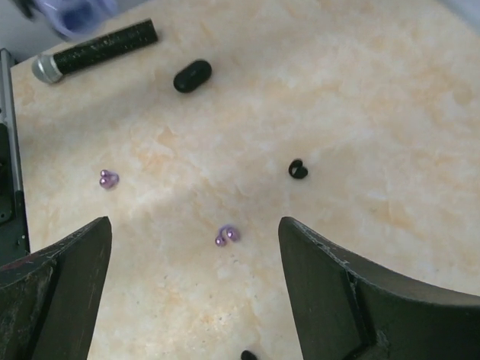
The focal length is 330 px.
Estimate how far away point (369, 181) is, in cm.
40.3
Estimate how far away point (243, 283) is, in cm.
38.5
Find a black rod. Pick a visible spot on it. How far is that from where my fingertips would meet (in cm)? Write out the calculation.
Where the fingertips would meet: at (195, 224), depth: about 14.9 cm
Black rod: at (94, 46), depth: about 57.6 cm
Forward = object depth - fingertip depth = 57.6 - 14.9 = 42.7 cm
Right of the fingertips: about -18.8 cm
Down from the fingertips: about -25.3 cm
Straight-line distance = sqrt(forward^2 + right^2 + down^2) = sqrt(42.7^2 + (-18.8)^2 + (-25.3)^2) = 53.1 cm
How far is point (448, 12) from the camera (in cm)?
48.1
